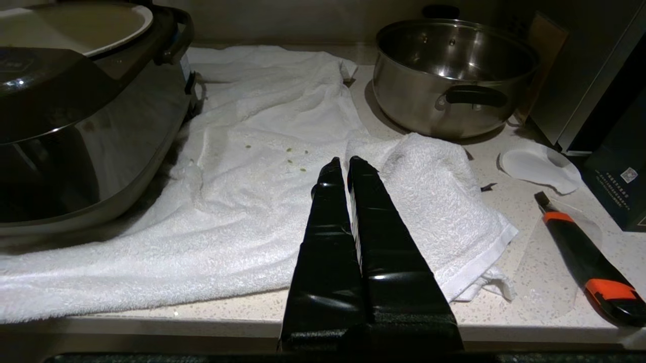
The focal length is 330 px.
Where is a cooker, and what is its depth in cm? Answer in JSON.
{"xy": [75, 131], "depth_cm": 27.3}
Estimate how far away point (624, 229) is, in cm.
41.0
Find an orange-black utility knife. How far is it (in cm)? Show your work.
Position in the image: (588, 262)
Endpoints: (572, 277), (600, 251)
Span in the image = √((600 - 572)² + (277 - 251)²) = 38 px
Real span ≈ 4.3 cm
Distance = focal length × real span / span in the image = 330 × 4.3 / 38 = 37.3 cm
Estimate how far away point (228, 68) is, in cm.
63.2
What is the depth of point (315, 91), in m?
0.589
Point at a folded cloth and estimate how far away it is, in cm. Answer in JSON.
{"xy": [443, 201], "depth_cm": 34.7}
